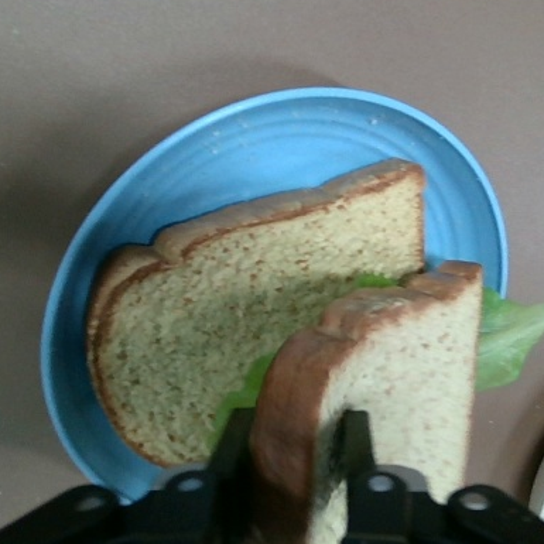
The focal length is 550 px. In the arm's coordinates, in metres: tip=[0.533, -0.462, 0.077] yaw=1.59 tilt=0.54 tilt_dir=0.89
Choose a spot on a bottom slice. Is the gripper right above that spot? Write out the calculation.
Bottom slice: at (232, 312)
Spot straight below the gripper: (241, 334)
Gap right in the picture ≈ -0.003 m
Gap up in the picture ≈ 0.010 m
Picture right, in the arm's axes = (cos(yaw), sin(yaw)) = (cos(1.59), sin(1.59)) = (-0.019, 1.000)
Picture up, in the arm's axes = (-sin(yaw), cos(yaw)) = (-1.000, -0.019)
Move = gap right × picture right + gap up × picture up = -0.003 × (-0.019, 1.000) + 0.010 × (-1.000, -0.019) = (-0.010, -0.003) m
Target = tip + move = (0.533, -0.462) + (-0.010, -0.003) = (0.523, -0.465) m
Distance to move = √((-0.010)² + (-0.003)²) = 0.010 m
Lined up (within 0.02 m)? 0.010 < 0.02, so yes
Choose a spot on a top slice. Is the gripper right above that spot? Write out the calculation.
Top slice: at (386, 413)
Spot straight below the gripper: (241, 334)
Gap right in the picture ≈ 0.025 m
Gap up in the picture ≈ 0.008 m, ignoring height (the point only appears below the landing spot because of the viewpoint)
Picture right, in the arm's axes = (cos(yaw), sin(yaw)) = (cos(1.59), sin(1.59)) = (-0.019, 1.000)
Picture up, in the arm's axes = (-sin(yaw), cos(yaw)) = (-1.000, -0.019)
Move = gap right × picture right + gap up × picture up = 0.025 × (-0.019, 1.000) + 0.008 × (-1.000, -0.019) = (-0.008, 0.025) m
Target = tip + move = (0.533, -0.462) + (-0.008, 0.025) = (0.525, -0.437) m
Distance to move = √((-0.008)² + 0.025²) = 0.026 m
Lined up (within 0.02 m)? 0.026 ≥ 0.02, so no
